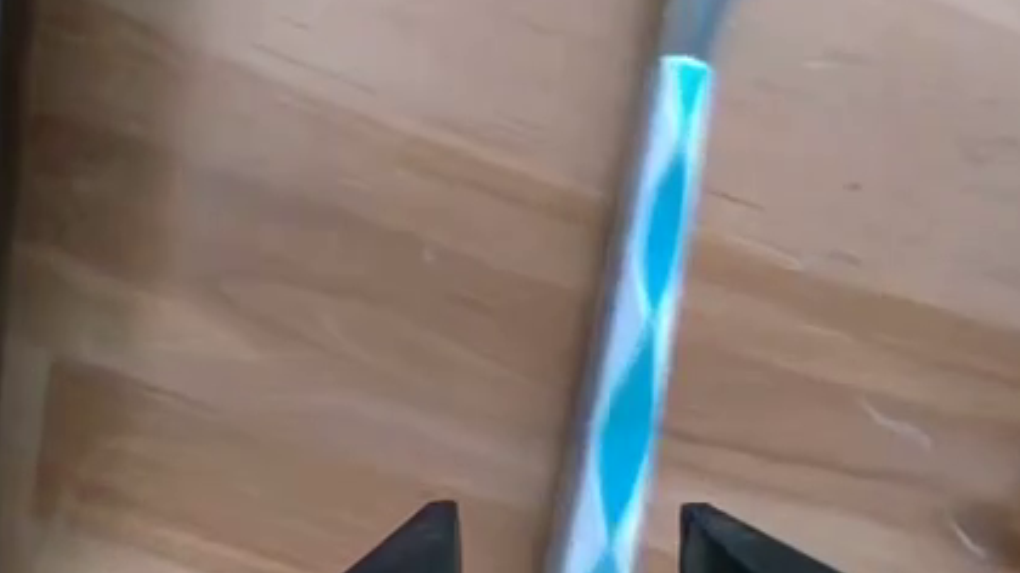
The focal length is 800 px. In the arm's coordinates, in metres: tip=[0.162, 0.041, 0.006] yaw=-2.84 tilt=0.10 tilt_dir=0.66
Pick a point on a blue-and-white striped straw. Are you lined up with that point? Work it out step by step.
Blue-and-white striped straw: at (620, 396)
Going straight down, the gripper lands at: (582, 454)
Error right in the picture ≈ 0.005 m
Error up in the picture ≈ 0.010 m
Picture right, in the arm's axes = (cos(yaw), sin(yaw)) = (cos(-2.84), sin(-2.84)) = (-0.955, -0.297)
Picture up, in the arm's axes = (-sin(yaw), cos(yaw)) = (0.297, -0.955)
Move = error right * picture right + error up * picture up = 0.005 * (-0.955, -0.297) + 0.010 * (0.297, -0.955) = (-0.002, -0.011) m
Target = tip + move = (0.162, 0.041) + (-0.002, -0.011) = (0.160, 0.030) m
Distance to move = sqrt((-0.002)^2 + (-0.011)^2) = 0.011 m
Lined up (within 0.02 m)? 0.011 < 0.02, so yes
